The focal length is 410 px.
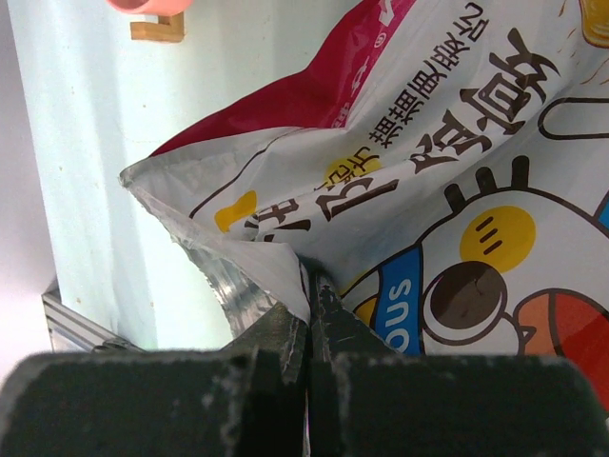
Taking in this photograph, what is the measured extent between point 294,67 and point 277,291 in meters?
0.27

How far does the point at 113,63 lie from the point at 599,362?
53.0cm

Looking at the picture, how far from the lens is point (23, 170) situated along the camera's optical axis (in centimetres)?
69.7

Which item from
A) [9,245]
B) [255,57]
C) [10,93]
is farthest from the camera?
[9,245]

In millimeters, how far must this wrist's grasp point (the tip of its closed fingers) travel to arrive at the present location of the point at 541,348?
107

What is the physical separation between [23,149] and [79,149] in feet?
0.66

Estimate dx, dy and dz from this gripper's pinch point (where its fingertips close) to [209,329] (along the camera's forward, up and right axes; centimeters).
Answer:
(34.6, -10.5, -11.7)

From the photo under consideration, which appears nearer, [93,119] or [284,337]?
[284,337]

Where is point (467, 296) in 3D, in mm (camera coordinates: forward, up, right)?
(185, -31, 75)

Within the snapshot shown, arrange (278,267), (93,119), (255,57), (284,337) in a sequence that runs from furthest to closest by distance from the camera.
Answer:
(93,119) → (255,57) → (278,267) → (284,337)

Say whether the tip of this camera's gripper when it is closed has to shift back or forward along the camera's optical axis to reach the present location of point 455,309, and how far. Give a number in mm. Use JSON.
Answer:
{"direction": "forward", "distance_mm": 36}

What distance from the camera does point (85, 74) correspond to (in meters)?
0.52

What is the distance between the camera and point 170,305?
0.53 meters

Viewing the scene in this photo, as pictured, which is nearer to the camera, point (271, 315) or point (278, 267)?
point (271, 315)

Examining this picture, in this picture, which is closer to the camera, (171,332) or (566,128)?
(566,128)

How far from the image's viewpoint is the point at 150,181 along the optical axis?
16.6 centimetres

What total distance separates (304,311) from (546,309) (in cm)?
12.8

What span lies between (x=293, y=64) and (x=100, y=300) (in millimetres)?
497

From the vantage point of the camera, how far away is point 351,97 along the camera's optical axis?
0.680ft

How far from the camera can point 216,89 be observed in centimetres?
39.8

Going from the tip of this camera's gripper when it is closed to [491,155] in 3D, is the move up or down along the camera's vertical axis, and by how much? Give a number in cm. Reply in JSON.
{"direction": "up", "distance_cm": 5.3}

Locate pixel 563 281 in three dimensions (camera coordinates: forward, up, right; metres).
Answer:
(0.173, -0.023, 0.112)

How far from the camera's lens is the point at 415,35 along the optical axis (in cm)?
20.7

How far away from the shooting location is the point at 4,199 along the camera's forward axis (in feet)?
2.25

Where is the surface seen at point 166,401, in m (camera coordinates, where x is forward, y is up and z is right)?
(0.032, -0.014, -0.011)

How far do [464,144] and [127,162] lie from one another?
0.43 m

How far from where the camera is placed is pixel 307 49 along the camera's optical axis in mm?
330
